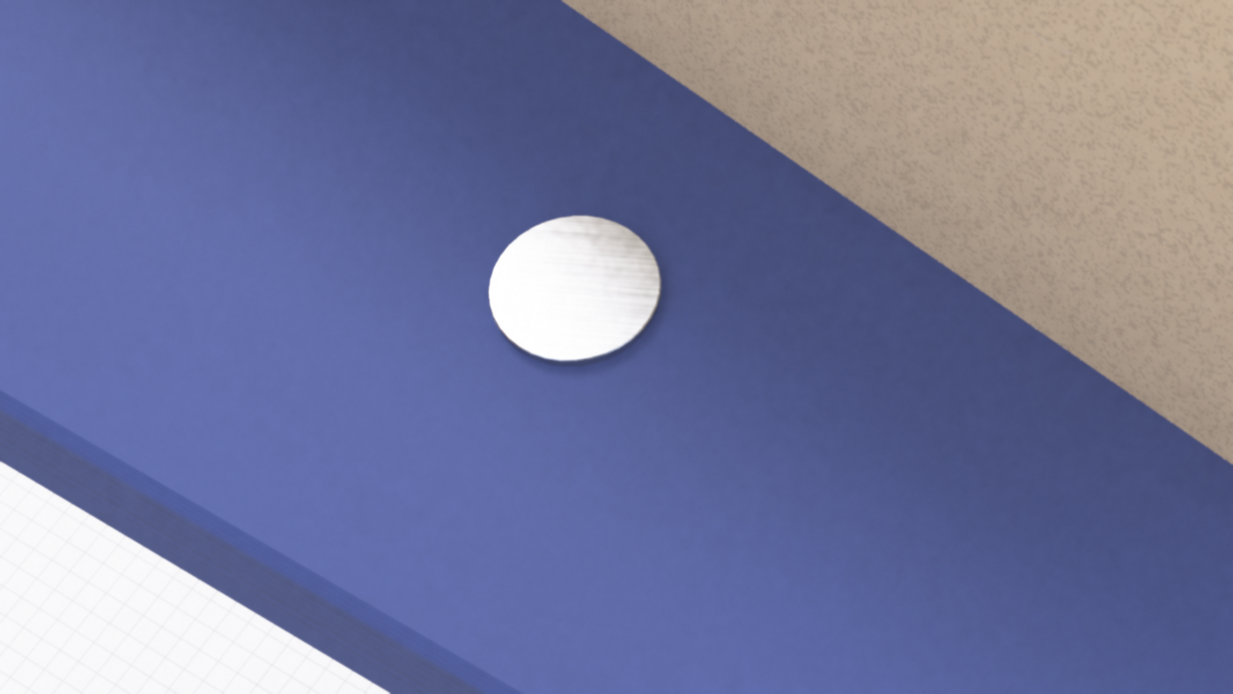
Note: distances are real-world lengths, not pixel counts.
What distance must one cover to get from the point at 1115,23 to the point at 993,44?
0.081ft

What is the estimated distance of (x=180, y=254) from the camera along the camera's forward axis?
0.374 m

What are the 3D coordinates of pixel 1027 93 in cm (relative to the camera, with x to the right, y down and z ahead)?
(5.3, -3.2, 31.1)

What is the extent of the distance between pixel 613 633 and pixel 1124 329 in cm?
8.2

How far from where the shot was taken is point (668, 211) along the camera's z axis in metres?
0.369

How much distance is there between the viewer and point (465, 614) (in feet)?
1.104

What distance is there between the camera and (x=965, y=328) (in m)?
0.353

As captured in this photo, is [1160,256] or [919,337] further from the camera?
[919,337]

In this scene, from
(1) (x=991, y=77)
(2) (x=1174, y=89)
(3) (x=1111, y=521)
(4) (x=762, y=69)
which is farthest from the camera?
(4) (x=762, y=69)

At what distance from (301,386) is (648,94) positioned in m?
0.072

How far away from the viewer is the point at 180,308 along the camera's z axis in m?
0.368

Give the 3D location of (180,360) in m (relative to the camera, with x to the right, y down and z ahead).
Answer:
(-0.065, 0.002, 0.363)

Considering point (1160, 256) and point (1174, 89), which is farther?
point (1160, 256)

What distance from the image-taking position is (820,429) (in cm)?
34.7

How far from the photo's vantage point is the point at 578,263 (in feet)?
1.192

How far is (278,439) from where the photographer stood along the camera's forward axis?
1.162ft

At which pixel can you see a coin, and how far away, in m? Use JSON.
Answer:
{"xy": [575, 291], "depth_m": 0.361}
